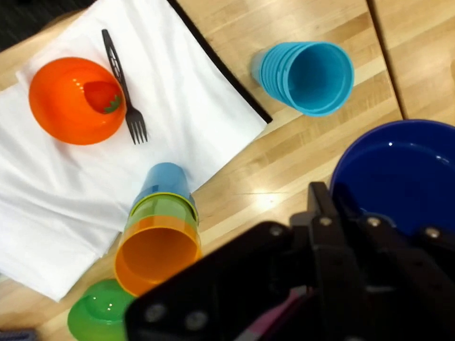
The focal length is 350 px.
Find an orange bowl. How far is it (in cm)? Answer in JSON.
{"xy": [75, 94], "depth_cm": 49.3}
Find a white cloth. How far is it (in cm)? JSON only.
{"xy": [52, 190], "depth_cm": 53.2}
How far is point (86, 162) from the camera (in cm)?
53.3
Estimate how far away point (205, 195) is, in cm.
60.3
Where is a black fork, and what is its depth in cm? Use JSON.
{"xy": [134, 119], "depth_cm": 52.6}
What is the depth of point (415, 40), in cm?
61.1
